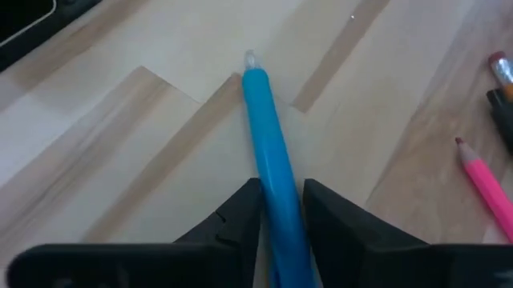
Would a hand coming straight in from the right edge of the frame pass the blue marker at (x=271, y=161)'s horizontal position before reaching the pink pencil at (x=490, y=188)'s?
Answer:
No
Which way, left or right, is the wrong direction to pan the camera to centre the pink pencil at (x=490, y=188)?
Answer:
Left
